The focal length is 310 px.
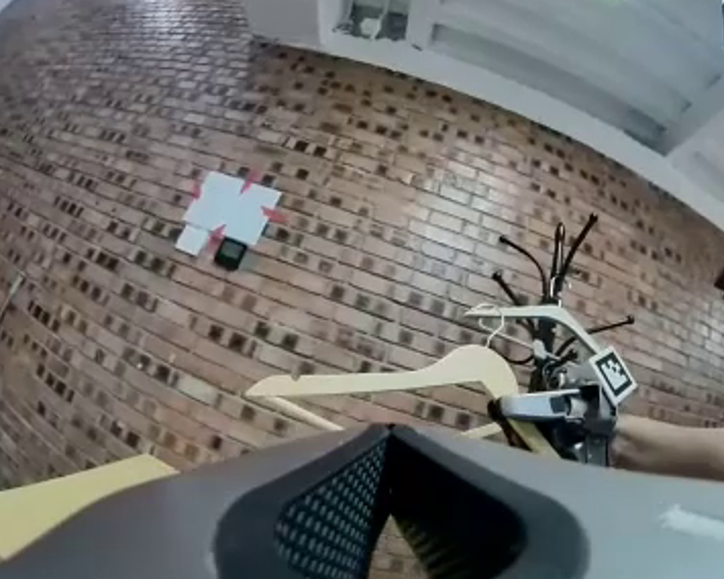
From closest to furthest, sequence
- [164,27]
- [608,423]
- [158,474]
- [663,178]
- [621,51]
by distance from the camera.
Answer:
1. [608,423]
2. [158,474]
3. [621,51]
4. [663,178]
5. [164,27]

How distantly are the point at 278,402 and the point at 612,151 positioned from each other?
1.777 metres

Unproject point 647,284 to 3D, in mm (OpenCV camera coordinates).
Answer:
(1197, -9, 999)

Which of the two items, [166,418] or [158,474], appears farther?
[166,418]

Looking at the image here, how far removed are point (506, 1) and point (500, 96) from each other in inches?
20.30

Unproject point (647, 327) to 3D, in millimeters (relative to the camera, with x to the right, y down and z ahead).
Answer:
(1142, 167, 953)

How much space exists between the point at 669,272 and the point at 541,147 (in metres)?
0.833

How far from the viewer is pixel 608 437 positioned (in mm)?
288

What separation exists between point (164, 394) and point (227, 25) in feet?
6.045

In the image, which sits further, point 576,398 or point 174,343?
point 174,343

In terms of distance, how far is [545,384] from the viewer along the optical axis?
1.988 feet

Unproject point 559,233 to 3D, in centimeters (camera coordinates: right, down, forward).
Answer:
(55.0, -15.4, 75.2)

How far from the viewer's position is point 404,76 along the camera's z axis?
4.004 feet

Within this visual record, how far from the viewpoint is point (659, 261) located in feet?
3.376

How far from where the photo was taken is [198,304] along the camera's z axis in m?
0.931

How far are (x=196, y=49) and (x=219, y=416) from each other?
5.647ft

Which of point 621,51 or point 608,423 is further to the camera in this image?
point 621,51

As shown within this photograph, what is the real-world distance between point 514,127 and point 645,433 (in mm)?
1309

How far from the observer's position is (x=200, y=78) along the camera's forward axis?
3.926ft

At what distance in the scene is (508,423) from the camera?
325 mm

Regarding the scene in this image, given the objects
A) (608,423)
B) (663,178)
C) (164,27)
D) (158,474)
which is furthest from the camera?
(164,27)

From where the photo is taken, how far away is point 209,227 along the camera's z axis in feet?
3.278

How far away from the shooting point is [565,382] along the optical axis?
351mm
